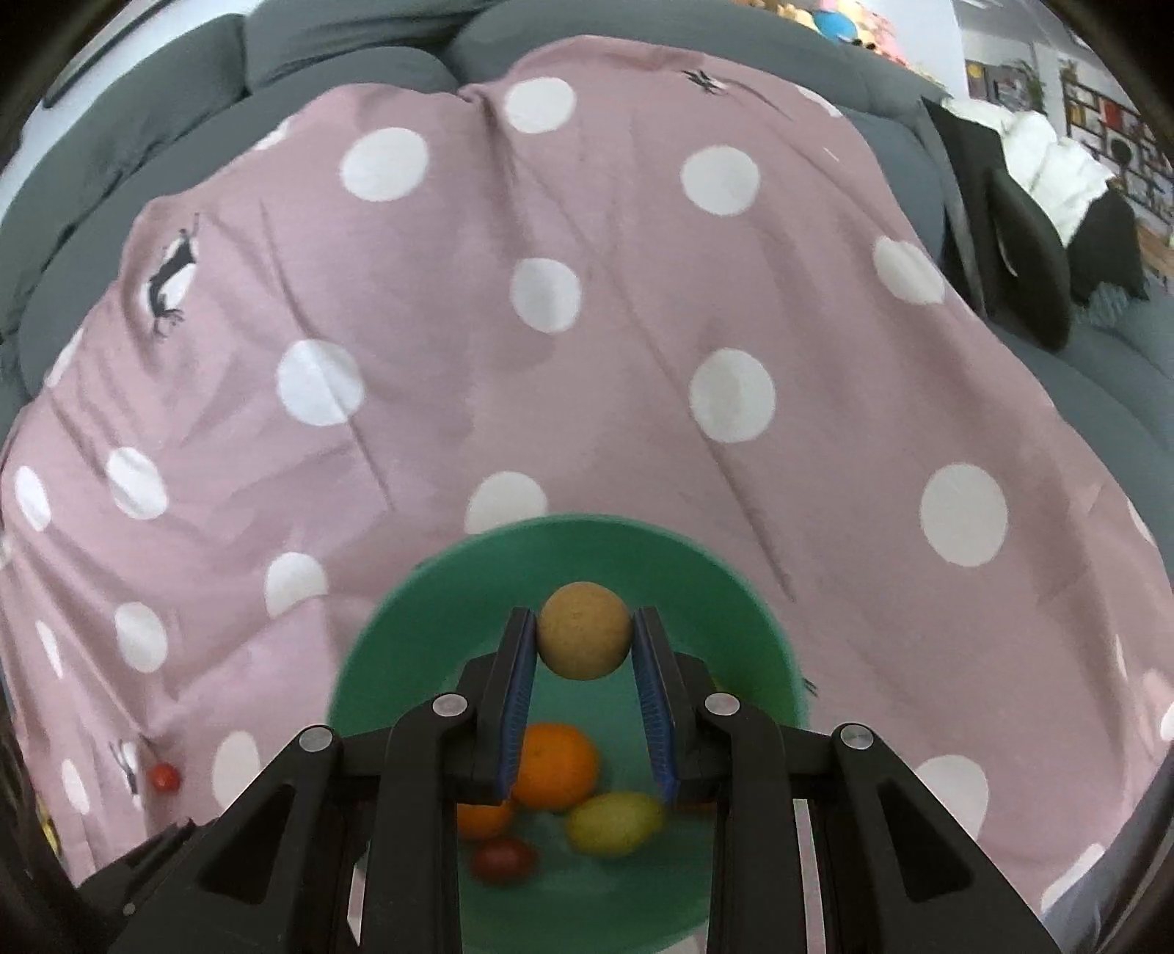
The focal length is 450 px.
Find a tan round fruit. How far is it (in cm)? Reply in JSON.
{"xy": [585, 624], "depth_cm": 11.3}
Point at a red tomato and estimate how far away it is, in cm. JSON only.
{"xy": [499, 859], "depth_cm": 16.1}
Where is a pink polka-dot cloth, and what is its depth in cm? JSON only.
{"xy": [629, 279], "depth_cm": 33.3}
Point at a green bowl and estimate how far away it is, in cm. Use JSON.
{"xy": [446, 614], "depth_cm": 23.4}
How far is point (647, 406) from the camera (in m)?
0.347
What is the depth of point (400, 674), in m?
0.214
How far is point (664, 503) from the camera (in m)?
0.331
